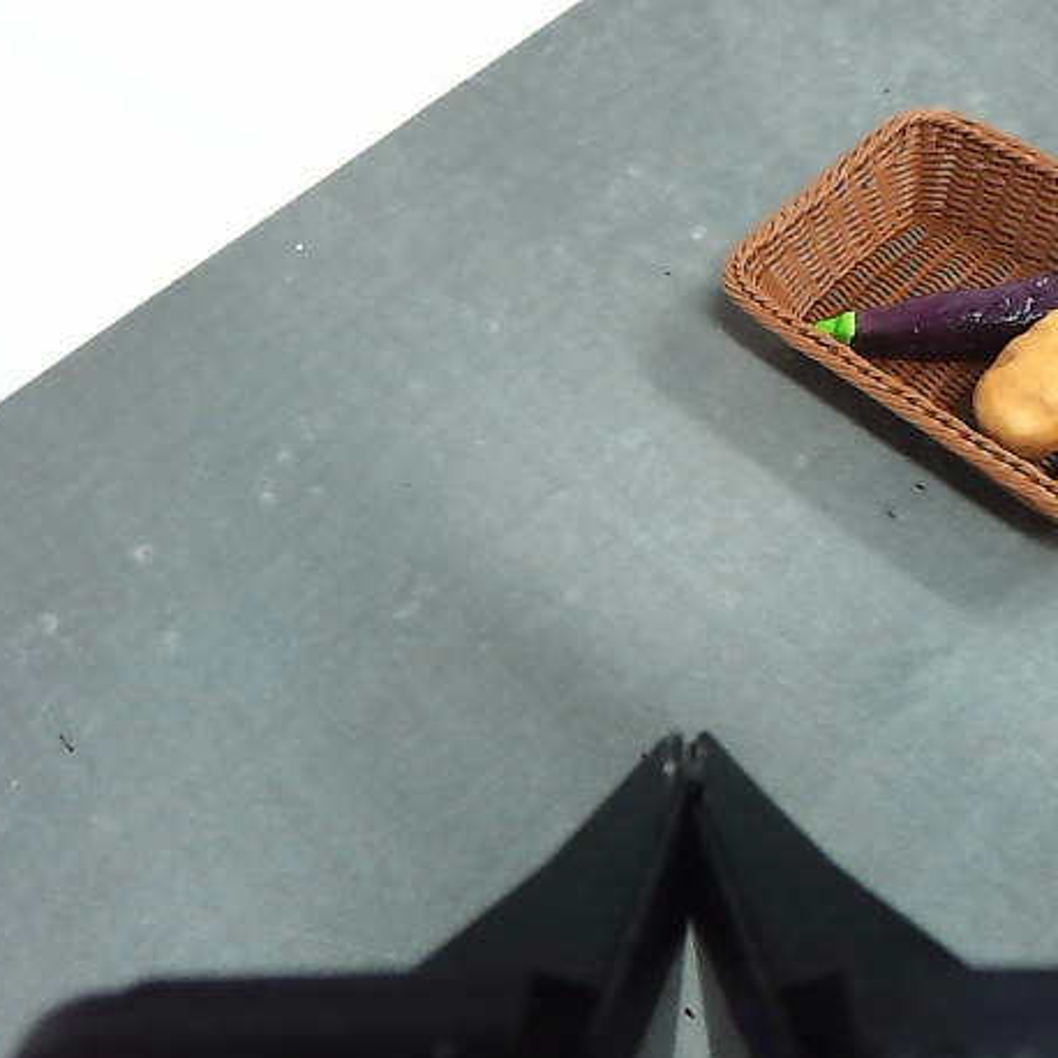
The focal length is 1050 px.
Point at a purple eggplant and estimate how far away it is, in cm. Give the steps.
Location: (985, 313)
Opposite edges: (964, 290), (976, 356)
Apparent size = sqrt((976 - 964)**2 + (356 - 290)**2) = 67 px
Actual size ~ 3.8 cm
Depth = focal length * actual size / apparent size = 1050 * 3.8 / 67 = 59.6 cm
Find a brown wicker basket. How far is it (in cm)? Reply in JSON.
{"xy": [922, 199], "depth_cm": 69.4}
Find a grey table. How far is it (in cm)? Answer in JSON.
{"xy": [393, 580], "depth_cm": 61.4}
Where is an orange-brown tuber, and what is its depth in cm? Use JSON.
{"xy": [1049, 377], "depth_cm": 54.4}
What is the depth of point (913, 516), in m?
0.580
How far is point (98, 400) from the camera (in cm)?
73.0
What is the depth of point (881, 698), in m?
0.530
